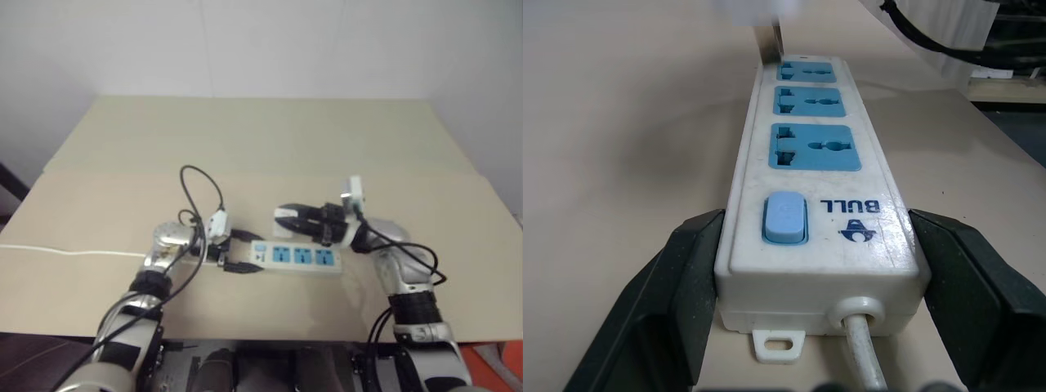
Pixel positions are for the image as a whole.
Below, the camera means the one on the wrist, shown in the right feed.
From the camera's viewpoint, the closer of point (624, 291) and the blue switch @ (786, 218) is point (624, 291).
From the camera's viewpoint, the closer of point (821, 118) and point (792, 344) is point (792, 344).
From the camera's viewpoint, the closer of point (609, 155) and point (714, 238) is point (714, 238).
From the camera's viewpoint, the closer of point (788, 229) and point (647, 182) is point (788, 229).
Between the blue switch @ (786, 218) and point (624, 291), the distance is four centimetres.
